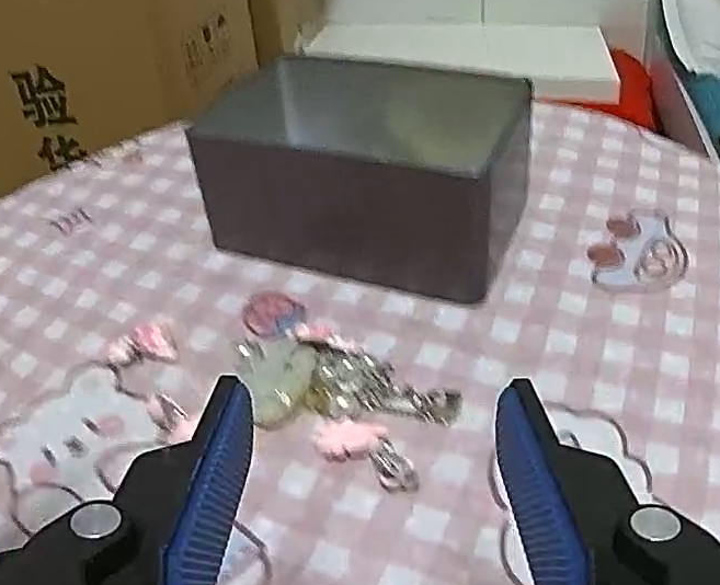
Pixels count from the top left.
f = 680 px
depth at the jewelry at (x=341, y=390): 260 mm
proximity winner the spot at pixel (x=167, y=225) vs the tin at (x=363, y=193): the tin at (x=363, y=193)
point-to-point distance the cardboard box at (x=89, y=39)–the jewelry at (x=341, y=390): 773 mm
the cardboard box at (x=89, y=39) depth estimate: 829 mm
